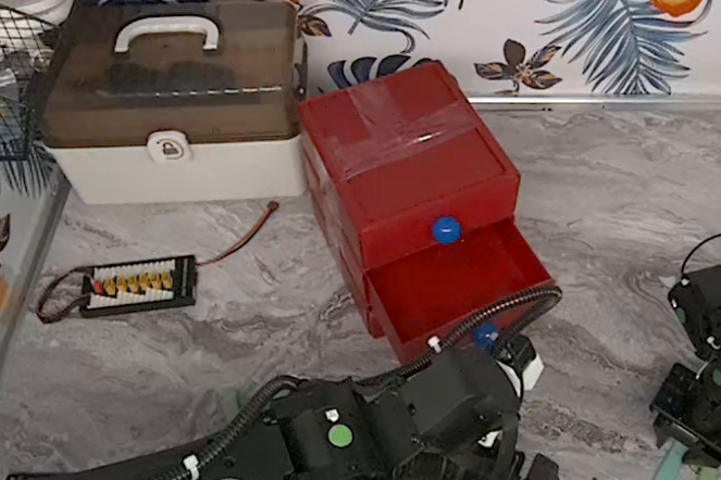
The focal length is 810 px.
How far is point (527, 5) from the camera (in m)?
1.152
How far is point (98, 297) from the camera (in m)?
1.011
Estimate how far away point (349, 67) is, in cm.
123.9
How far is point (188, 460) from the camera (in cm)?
46.9
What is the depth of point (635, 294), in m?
1.031
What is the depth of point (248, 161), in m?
1.025
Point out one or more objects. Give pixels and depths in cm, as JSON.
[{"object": "white item in basket", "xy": [13, 23], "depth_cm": 81.7}, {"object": "black orange battery charger", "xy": [138, 286], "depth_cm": 101.2}, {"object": "brown lid white storage box", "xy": [140, 103], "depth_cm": 98.9}]
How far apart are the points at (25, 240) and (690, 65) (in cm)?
100.1
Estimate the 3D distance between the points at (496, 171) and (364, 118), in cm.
16.3
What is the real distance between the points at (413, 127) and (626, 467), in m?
0.443
